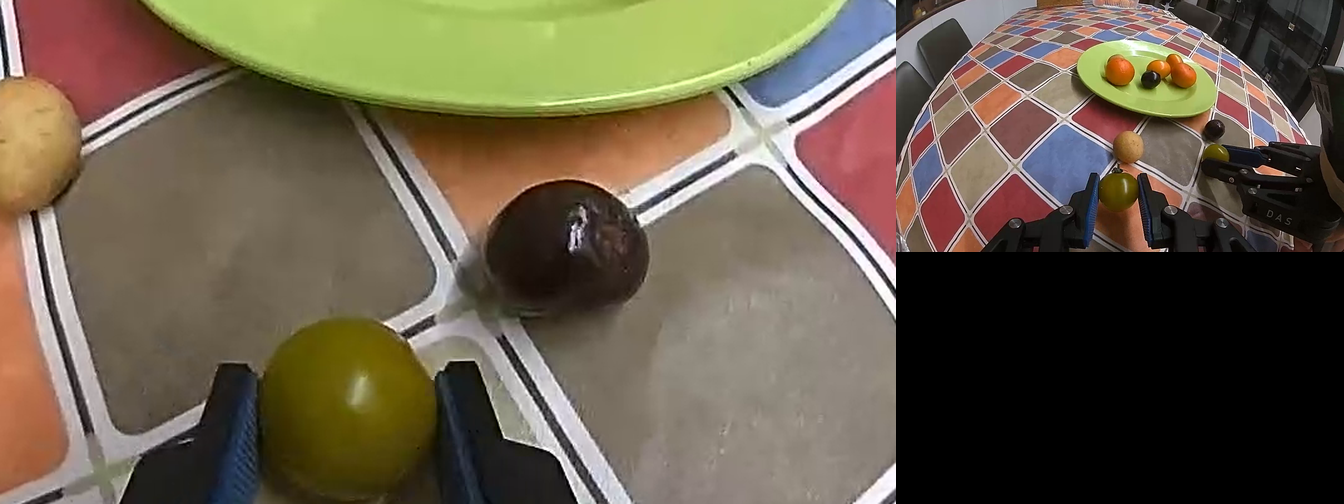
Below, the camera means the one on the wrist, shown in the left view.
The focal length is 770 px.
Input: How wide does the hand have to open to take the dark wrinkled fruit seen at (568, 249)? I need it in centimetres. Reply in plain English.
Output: 3.0cm or so.
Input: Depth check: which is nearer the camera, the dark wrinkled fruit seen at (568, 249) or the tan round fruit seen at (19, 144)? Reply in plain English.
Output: The dark wrinkled fruit sits closer.
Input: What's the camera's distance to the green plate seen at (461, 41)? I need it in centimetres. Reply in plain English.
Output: It's roughly 15.8cm from the lens.
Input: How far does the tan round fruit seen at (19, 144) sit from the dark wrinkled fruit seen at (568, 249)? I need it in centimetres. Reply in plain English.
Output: Straight line: 10.8cm.
